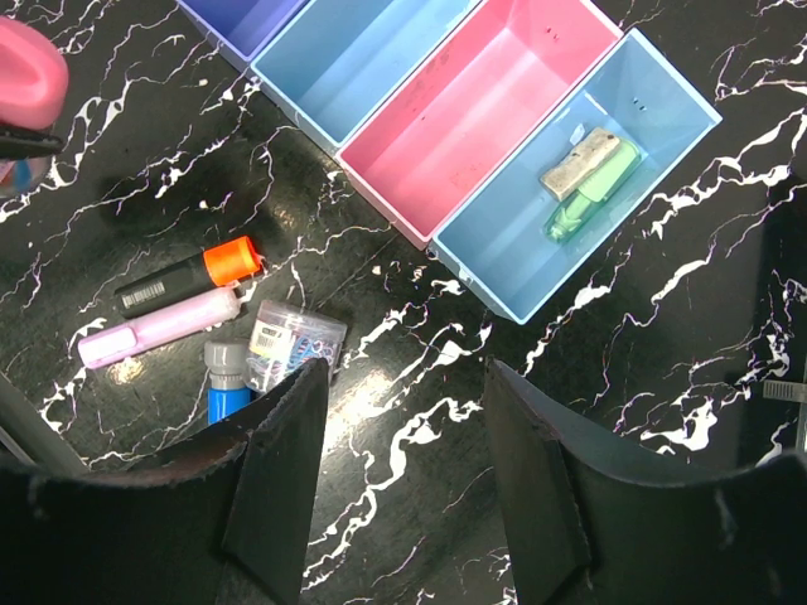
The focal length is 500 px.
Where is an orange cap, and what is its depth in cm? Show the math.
Pixel: (231, 261)
Edge pixels: (208, 271), (255, 251)
Size in pixels = √((255 − 208)² + (271 − 251)²) = 51 px
True size ≈ 3.5 cm
Depth = focal length × true size ÷ size in pixels = 500 × 3.5 ÷ 51 = 34.3 cm
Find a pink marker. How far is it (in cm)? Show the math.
Pixel: (153, 330)
Edge pixels: (80, 357), (238, 299)
Size in pixels = √((238 − 80)² + (357 − 299)²) = 168 px
True size ≈ 11.7 cm
Depth = focal length × true size ÷ size in pixels = 500 × 11.7 ÷ 168 = 34.8 cm
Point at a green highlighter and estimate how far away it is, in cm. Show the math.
Pixel: (600, 185)
Edge pixels: (550, 239), (636, 146)
Size in pixels = √((636 − 550)² + (239 − 146)²) = 127 px
True size ≈ 8.6 cm
Depth = focal length × true size ÷ size in pixels = 500 × 8.6 ÷ 127 = 33.9 cm
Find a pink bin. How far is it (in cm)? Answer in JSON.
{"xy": [463, 112], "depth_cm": 35.4}
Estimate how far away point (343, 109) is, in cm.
35.5
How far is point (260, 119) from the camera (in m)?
0.360
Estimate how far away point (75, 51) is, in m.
0.362
